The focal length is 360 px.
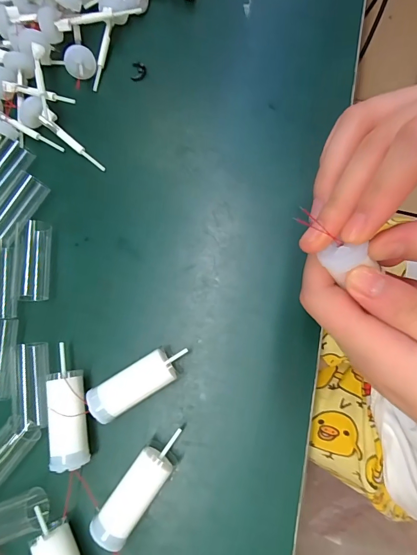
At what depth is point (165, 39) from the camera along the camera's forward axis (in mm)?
265

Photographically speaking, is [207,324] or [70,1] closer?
[207,324]

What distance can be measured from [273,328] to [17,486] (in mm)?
175

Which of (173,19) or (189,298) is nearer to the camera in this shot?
(189,298)

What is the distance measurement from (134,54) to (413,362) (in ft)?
0.881

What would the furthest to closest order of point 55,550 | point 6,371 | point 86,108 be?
point 86,108 → point 6,371 → point 55,550

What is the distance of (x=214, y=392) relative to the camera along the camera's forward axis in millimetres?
209

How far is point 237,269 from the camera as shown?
223mm

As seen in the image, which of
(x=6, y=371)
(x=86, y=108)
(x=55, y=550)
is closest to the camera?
(x=55, y=550)

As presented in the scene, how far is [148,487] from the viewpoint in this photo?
7.39 inches

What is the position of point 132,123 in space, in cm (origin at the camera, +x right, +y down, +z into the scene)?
(-5.4, -10.9, 25.3)

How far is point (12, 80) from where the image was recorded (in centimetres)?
25.5

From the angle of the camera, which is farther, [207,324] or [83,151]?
[83,151]

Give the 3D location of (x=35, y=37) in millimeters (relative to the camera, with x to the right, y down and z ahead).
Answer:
(-118, -165, 246)

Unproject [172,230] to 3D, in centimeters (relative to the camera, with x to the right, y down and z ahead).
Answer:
(-2.3, -3.0, 23.3)

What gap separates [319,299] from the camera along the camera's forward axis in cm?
16.0

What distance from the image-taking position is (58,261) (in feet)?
0.775

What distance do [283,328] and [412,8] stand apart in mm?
1499

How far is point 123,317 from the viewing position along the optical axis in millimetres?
226

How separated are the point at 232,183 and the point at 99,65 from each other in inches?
5.19

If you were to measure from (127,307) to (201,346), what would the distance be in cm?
5.3

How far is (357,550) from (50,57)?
0.745 m

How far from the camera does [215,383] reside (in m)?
0.210
